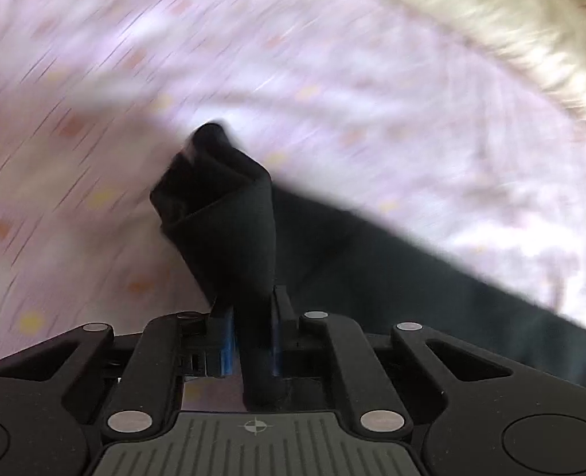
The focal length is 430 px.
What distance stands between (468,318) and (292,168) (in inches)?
6.27

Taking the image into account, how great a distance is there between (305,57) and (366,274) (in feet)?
0.67

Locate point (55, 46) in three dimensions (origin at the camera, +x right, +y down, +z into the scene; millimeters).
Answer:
(-176, -141, 258)

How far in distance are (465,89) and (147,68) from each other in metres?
0.34

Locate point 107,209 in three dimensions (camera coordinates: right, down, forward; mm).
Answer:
(-104, -15, 223)

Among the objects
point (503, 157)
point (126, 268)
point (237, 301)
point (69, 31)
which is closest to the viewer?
point (237, 301)

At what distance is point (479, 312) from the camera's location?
27.9cm

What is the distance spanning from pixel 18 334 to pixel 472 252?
12.17 inches

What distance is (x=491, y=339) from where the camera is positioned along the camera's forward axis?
0.27m

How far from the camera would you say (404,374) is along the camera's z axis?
8.7 centimetres

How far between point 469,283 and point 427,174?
0.10 meters

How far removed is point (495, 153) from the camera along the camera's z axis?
1.271 feet

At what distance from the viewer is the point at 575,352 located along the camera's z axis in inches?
11.93

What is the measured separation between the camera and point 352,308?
0.23 m

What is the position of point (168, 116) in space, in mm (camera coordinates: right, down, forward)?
(-82, -80, 267)

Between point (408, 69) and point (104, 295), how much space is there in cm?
35.7

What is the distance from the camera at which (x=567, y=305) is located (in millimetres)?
333

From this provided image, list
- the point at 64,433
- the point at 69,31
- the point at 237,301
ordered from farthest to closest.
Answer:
the point at 69,31 → the point at 237,301 → the point at 64,433

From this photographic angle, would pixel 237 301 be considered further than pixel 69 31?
No

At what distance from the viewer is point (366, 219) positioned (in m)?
0.28

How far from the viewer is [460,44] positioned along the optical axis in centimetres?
48.2

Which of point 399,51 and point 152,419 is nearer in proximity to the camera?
point 152,419

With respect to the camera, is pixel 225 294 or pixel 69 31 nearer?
pixel 225 294
